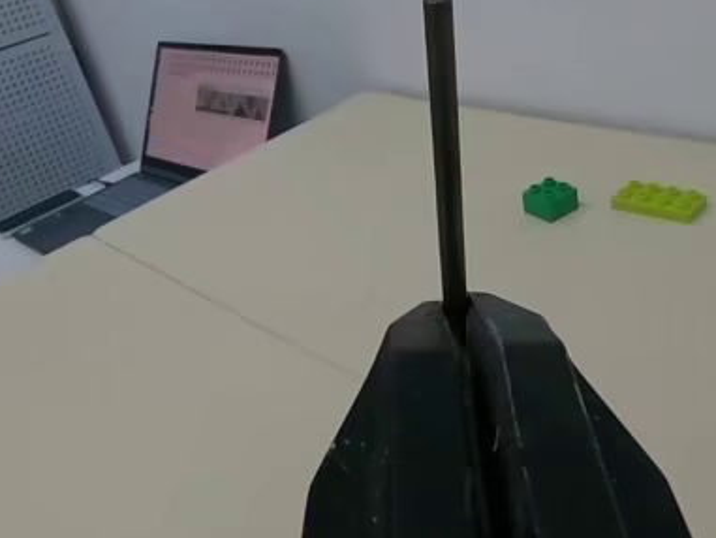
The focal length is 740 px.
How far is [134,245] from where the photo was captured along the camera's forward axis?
0.706 metres

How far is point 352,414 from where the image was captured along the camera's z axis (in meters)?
0.076

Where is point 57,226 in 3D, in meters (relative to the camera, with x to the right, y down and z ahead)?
(-0.443, -0.062, 1.105)

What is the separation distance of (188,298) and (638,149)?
40.9cm

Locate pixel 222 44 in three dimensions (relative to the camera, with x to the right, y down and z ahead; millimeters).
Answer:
(-200, -333, 1099)

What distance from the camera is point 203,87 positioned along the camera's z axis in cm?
111.6

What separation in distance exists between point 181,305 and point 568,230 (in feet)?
1.008

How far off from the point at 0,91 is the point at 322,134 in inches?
32.68

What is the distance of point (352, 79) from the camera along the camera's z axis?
936mm

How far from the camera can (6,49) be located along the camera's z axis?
1.352 meters

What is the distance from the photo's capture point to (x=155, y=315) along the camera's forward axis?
587 millimetres

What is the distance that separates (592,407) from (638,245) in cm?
48.8

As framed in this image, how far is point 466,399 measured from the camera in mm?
72

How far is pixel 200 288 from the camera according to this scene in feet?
1.999

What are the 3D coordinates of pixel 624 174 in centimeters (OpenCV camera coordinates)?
(22.6, -8.0, 61.8)

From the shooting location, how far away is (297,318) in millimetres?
540
